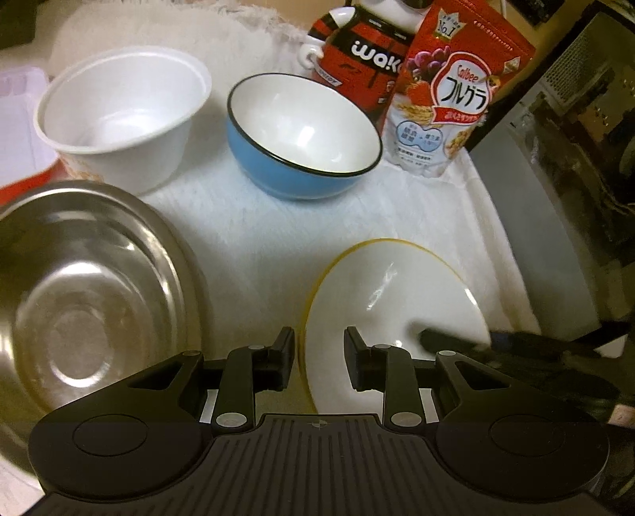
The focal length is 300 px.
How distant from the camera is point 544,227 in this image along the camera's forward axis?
0.294 meters

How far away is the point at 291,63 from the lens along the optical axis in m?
0.332

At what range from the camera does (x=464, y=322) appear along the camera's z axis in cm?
19.0

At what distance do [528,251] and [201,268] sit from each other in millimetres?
369

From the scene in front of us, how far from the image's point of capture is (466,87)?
29.3 centimetres

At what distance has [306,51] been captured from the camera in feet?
0.840

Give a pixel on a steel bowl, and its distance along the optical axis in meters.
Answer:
(83, 302), 0.151 meters

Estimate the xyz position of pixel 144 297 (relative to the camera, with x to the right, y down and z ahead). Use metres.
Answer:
(-0.110, 0.021, 0.165)

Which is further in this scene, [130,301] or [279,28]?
[279,28]

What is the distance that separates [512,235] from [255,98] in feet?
1.152

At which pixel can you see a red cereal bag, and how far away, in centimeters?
[449, 91], 27.2 centimeters

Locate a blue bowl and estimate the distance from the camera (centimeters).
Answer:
(302, 139), 29.3 centimeters

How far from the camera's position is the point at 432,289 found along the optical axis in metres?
0.199

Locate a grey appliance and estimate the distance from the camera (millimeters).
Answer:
(548, 191), 293 millimeters

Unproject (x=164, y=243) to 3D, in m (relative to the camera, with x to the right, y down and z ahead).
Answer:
(-0.085, -0.011, 0.149)

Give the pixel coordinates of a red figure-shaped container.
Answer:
(357, 64)

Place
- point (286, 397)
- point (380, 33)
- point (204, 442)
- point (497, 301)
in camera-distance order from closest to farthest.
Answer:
point (204, 442) < point (286, 397) < point (380, 33) < point (497, 301)

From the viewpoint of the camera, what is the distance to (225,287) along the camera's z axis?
8.34 inches

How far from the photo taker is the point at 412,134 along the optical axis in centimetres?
31.3

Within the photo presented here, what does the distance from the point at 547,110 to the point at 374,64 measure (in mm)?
290

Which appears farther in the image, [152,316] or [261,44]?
[261,44]

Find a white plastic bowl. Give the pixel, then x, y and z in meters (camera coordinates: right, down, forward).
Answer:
[119,115], at (-0.204, -0.152, 0.227)

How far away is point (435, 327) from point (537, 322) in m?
0.199
